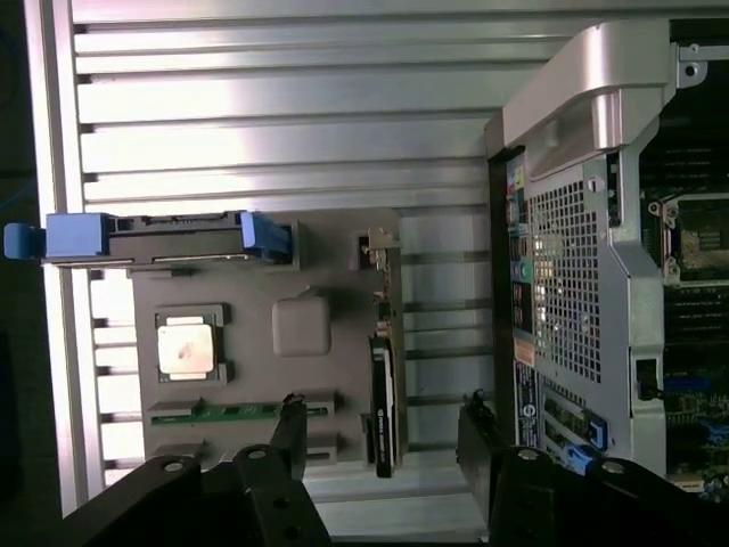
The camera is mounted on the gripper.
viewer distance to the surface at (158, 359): 350 millimetres
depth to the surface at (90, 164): 368 millimetres
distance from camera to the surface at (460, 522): 381 millimetres
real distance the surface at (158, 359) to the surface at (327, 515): 193 millimetres
